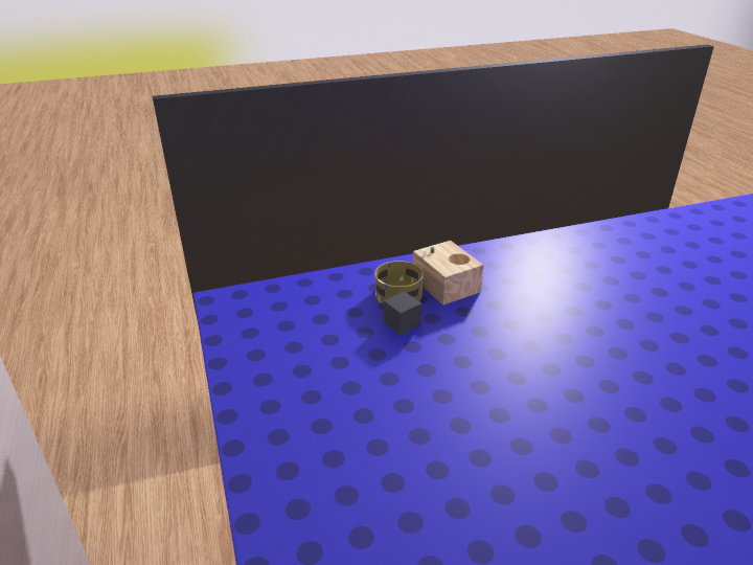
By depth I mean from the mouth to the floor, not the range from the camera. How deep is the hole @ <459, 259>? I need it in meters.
0.012 m
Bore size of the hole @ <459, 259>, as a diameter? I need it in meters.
0.030 m
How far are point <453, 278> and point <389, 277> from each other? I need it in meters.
0.100 m
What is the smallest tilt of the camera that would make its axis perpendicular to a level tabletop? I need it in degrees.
57°
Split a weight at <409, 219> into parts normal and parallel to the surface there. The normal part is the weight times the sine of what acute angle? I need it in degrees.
0°
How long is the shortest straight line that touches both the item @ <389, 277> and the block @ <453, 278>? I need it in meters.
0.007 m
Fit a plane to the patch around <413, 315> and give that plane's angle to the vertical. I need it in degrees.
0°
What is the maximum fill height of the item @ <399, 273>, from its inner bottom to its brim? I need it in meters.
0.031 m
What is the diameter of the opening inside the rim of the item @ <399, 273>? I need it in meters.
0.063 m
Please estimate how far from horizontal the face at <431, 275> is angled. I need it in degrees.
90°
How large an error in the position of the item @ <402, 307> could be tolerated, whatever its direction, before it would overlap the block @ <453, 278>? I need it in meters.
0.054 m
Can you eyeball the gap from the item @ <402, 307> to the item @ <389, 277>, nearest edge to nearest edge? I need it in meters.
0.011 m
